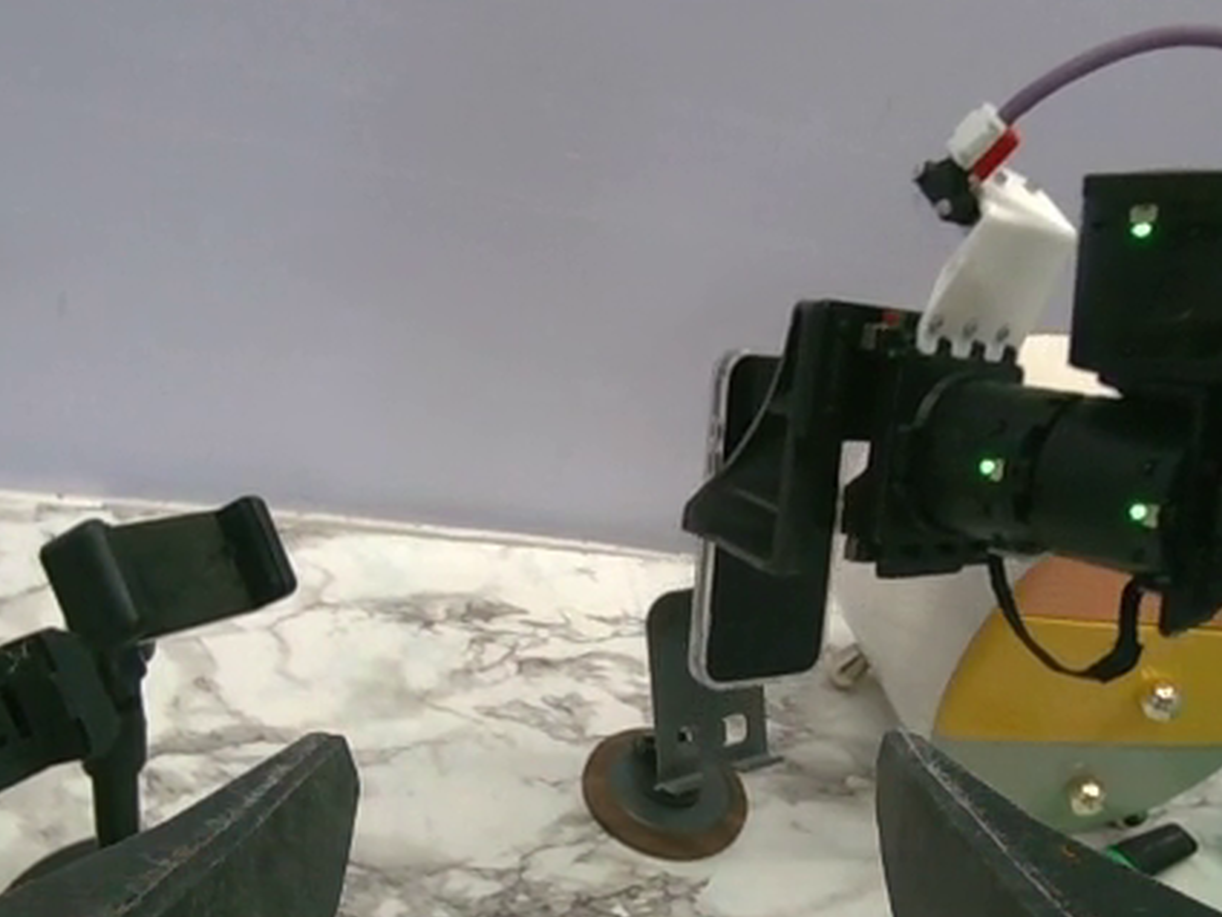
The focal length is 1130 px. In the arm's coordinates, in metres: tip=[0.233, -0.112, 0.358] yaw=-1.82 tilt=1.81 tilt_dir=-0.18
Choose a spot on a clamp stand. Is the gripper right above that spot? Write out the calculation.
Clamp stand: pixel (661, 788)
Spot straight below the gripper: below the picture
Gap right in the picture ≈ 0.086 m
Gap up in the picture ≈ 0.313 m
Picture right, in the arm's axes = (cos(yaw), sin(yaw)) = (cos(-1.82), sin(-1.82)) = (-0.247, -0.969)
Picture up, in the arm's axes = (-sin(yaw), cos(yaw)) = (0.969, -0.247)
Move = gap right × picture right + gap up × picture up = 0.086 × (-0.247, -0.969) + 0.313 × (0.969, -0.247) = (0.282, -0.161) m
New position = tip + move = (0.233, -0.112) + (0.282, -0.161) = (0.515, -0.273) m
Distance to move = √(0.282² + (-0.161)²) = 0.325 m
Lined up (within 0.02 m)? 0.325 ≥ 0.02, so no
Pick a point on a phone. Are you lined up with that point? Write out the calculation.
Phone: pixel (756, 624)
Spot straight below the gripper: below the picture
Gap right in the picture ≈ 0.099 m
Gap up in the picture ≈ 0.305 m
Picture right, in the arm's axes = (cos(yaw), sin(yaw)) = (cos(-1.82), sin(-1.82)) = (-0.247, -0.969)
Picture up, in the arm's axes = (-sin(yaw), cos(yaw)) = (0.969, -0.247)
Move = gap right × picture right + gap up × picture up = 0.099 × (-0.247, -0.969) + 0.305 × (0.969, -0.247) = (0.271, -0.171) m
New position = tip + move = (0.233, -0.112) + (0.271, -0.171) = (0.504, -0.283) m
Distance to move = √(0.271² + (-0.171)²) = 0.320 m
Lined up (within 0.02 m)? 0.320 ≥ 0.02, so no
